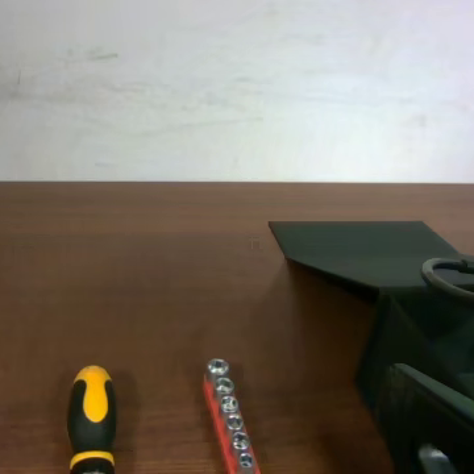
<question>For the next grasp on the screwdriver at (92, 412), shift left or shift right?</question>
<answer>Left.</answer>
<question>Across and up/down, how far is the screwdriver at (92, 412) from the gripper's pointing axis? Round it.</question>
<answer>Left by 2 inches, then down by 5 inches.</answer>
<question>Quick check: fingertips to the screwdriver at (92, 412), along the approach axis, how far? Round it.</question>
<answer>4 inches.</answer>
